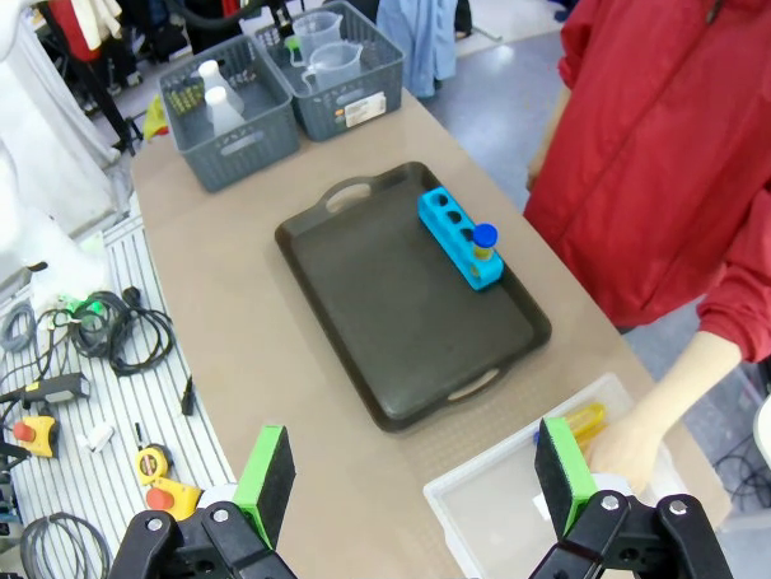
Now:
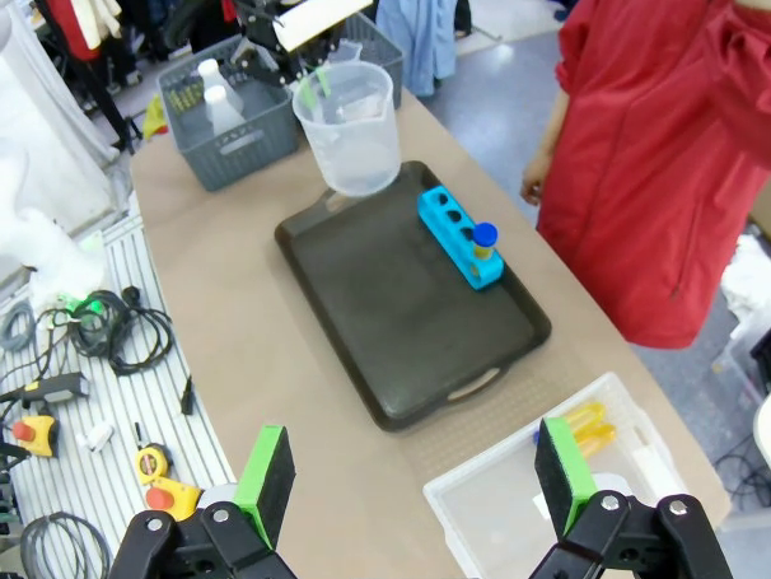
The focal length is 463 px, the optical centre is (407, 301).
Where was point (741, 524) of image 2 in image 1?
[741, 525]
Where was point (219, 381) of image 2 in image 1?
[219, 381]
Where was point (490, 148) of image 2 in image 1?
[490, 149]
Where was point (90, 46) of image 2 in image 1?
[91, 47]
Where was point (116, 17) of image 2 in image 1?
[116, 17]
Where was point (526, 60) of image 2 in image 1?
[526, 61]
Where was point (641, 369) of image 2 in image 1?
[642, 371]
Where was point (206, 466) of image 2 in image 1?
[206, 466]
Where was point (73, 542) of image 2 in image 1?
[73, 543]
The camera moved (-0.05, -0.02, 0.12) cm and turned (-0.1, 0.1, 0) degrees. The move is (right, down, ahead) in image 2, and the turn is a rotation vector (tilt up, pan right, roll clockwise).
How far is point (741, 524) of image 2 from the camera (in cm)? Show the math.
Match in image 1: (741, 525)
Lens distortion: too large to triangulate
Depth ≈ 99.4 cm
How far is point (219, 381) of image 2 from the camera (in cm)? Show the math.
Match in image 1: (219, 381)
Lens distortion: too large to triangulate
Depth ≈ 65.0 cm
